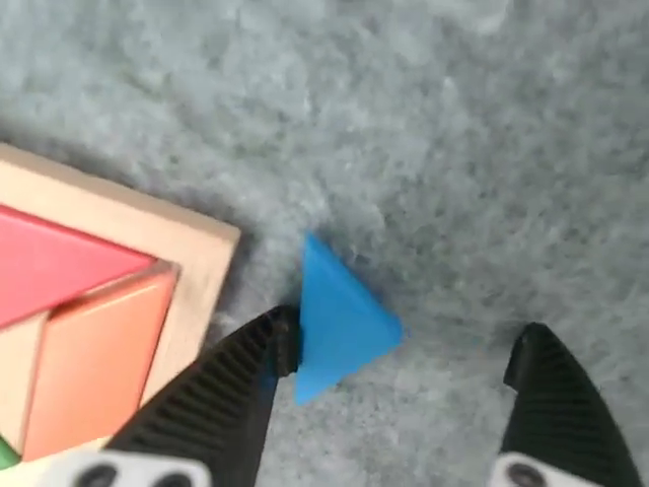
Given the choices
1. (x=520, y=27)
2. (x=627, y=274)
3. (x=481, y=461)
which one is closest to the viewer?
(x=520, y=27)

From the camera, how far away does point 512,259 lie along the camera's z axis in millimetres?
108

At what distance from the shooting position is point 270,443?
0.435ft

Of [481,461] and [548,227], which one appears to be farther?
[481,461]

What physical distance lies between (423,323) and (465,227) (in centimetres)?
2.7

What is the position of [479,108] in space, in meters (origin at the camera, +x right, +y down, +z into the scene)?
(0.033, -0.027, 0.095)

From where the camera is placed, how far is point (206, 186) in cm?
10.2

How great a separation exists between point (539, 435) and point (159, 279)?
0.266 feet

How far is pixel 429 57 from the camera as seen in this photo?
9.1cm

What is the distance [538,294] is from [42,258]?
0.11m

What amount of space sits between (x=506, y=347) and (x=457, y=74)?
0.225 feet

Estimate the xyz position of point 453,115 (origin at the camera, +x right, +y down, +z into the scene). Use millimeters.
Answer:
(28, -25, 96)

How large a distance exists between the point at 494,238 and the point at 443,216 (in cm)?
1.3

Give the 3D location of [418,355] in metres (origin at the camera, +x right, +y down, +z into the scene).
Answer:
(0.026, 0.030, 0.119)

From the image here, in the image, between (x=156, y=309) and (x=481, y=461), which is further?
(x=481, y=461)

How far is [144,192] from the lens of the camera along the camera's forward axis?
0.10 m

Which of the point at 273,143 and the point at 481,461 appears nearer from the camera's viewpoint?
the point at 273,143

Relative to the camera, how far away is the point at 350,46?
9.1 cm

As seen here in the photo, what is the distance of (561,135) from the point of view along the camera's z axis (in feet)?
0.32

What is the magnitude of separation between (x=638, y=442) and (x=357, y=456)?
8.0 cm

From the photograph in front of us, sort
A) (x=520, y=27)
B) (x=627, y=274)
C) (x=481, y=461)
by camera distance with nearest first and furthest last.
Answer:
(x=520, y=27) < (x=627, y=274) < (x=481, y=461)

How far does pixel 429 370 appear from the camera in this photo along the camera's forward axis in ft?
0.40

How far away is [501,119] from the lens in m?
0.10
